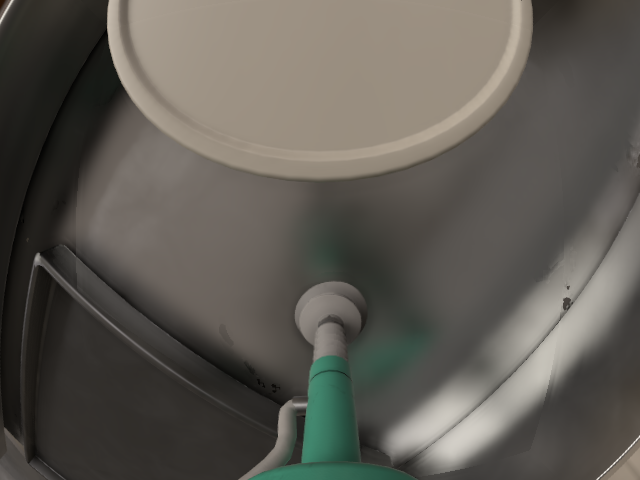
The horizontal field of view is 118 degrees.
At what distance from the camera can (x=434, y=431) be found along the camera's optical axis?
0.698 ft

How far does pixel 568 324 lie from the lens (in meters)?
0.18

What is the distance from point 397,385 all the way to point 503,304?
94 mm

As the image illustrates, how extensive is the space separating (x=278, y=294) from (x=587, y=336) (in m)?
0.22

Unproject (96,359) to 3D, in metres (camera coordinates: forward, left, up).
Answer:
(0.192, 0.180, -0.096)

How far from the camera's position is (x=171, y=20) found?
0.06m

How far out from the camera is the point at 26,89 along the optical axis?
11.1 cm

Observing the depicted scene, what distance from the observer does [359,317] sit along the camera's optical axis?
17.0 centimetres

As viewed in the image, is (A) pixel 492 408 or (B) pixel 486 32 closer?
(B) pixel 486 32

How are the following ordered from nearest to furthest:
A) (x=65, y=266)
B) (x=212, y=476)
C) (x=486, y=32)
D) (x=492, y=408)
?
(x=486, y=32)
(x=65, y=266)
(x=492, y=408)
(x=212, y=476)

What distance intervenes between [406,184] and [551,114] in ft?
0.39

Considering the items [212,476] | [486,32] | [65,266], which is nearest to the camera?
[486,32]

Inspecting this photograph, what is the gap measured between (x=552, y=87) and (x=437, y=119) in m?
0.17

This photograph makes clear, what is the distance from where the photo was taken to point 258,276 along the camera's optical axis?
180mm

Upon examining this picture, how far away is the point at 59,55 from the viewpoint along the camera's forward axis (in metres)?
0.12

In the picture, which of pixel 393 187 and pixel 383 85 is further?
pixel 393 187

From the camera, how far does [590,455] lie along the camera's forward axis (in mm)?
99

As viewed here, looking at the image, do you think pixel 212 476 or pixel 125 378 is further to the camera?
pixel 212 476

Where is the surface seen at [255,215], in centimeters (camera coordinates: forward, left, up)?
(17.2, 3.6, 1.4)

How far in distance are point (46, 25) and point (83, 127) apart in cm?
7.7

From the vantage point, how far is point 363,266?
0.18m

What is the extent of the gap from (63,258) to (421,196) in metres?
0.24

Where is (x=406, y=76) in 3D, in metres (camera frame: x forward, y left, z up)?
(0.065, -0.021, 0.039)
